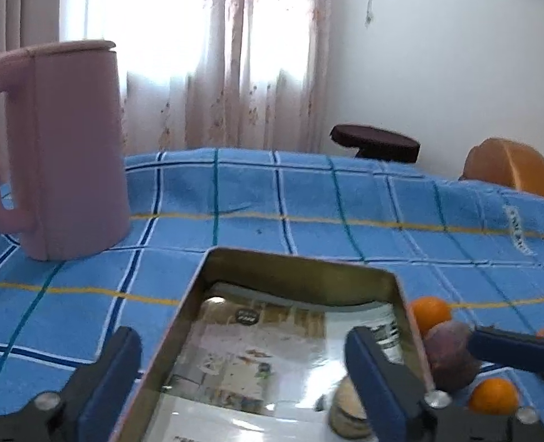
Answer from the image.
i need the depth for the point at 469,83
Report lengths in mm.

2055

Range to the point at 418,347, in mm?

183

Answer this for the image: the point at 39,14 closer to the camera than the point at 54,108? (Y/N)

N.

